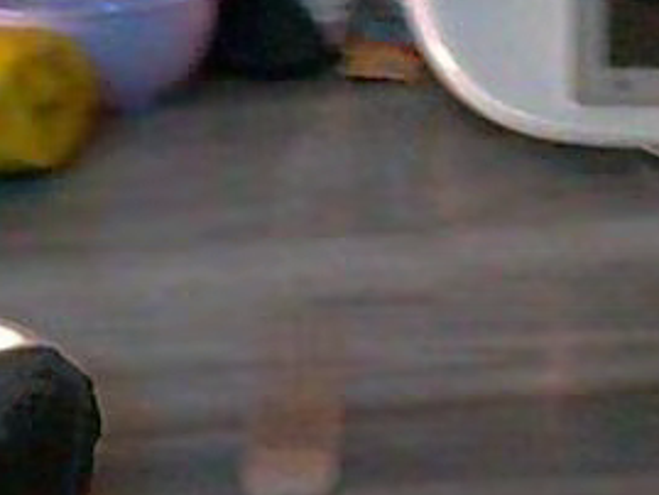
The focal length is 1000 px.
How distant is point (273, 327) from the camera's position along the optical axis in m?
0.320

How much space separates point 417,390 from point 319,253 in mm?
104

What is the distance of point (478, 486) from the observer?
9.35 inches

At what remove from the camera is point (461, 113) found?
52.3 centimetres

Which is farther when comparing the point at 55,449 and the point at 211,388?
the point at 211,388

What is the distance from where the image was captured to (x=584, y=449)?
0.249 meters

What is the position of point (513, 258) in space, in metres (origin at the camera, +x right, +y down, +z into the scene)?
(0.067, 0.004, 0.360)

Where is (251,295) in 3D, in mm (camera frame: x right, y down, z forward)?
(-27, 17, 341)

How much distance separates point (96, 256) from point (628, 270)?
19.6cm

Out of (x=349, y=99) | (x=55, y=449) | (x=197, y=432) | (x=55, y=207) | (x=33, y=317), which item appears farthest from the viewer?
(x=349, y=99)

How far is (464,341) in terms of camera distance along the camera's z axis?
0.304 m

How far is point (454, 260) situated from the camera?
360mm

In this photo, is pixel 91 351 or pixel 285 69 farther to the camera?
pixel 285 69

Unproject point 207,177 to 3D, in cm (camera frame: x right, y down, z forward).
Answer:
(-5.5, -3.1, 45.3)

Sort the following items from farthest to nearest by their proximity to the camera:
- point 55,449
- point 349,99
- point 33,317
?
point 349,99 → point 33,317 → point 55,449

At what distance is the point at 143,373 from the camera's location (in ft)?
0.967

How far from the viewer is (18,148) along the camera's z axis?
0.435 meters

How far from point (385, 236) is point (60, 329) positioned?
0.129 m

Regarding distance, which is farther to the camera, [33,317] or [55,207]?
[55,207]

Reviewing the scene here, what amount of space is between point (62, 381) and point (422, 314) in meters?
0.238

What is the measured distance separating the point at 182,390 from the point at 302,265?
0.301 ft

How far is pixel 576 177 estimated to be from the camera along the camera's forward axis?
17.03 inches

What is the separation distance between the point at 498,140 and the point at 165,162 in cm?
15.9
